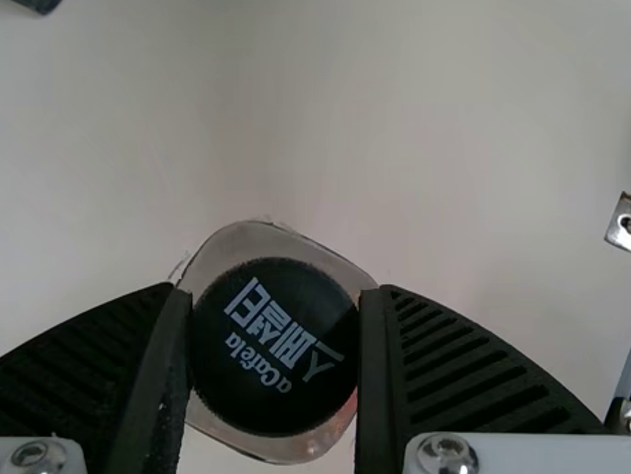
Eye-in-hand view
**Question:** For this image, is the black cap less than 0.2 metres away from the camera?
**Answer:** Yes.

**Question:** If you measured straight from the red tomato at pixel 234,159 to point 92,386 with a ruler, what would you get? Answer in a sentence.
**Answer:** This photo doesn't show any red tomato.

**Question:** I'd like the distance from the camera to point 487,276. Tell me briefly.
**Answer:** 0.345 metres from the camera.

**Question:** Compute the depth of point 186,61 in camera coordinates. Tell me briefly.
**Answer:** Roughly 0.383 metres from the viewpoint.

